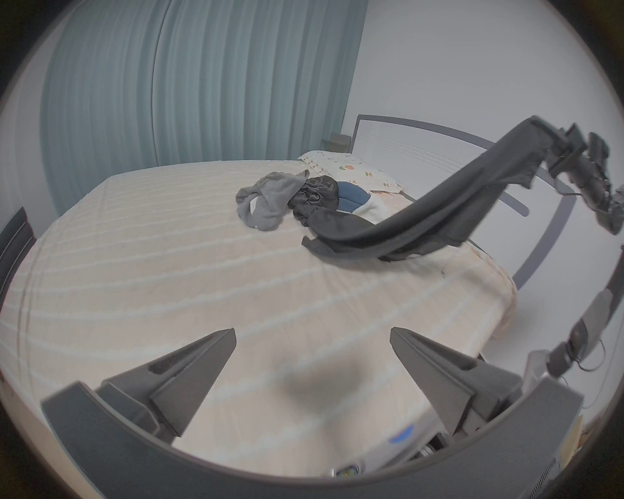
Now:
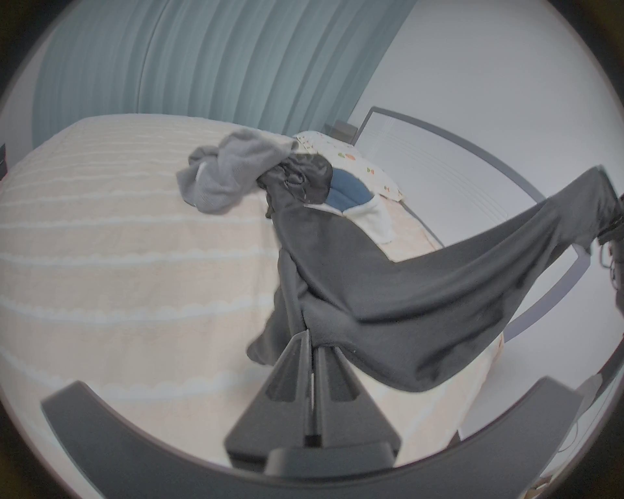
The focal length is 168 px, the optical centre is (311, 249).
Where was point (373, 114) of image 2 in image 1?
[361, 121]
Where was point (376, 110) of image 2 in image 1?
[362, 117]
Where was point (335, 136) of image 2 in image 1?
[333, 149]
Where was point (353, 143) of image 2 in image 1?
[350, 151]
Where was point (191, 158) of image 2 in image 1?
[238, 197]
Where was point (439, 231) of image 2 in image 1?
hidden
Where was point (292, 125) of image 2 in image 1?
[294, 147]
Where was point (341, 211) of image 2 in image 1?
[351, 212]
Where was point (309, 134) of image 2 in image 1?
[311, 154]
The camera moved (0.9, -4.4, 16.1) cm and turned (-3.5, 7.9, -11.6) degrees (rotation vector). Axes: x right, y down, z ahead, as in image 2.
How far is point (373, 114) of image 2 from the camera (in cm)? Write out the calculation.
Match in image 1: (361, 121)
Lens distortion: too large to triangulate
Estimated depth ≈ 95.2 cm
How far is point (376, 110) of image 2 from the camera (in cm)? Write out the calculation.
Match in image 1: (362, 117)
Lens distortion: too large to triangulate
Estimated depth ≈ 92.9 cm
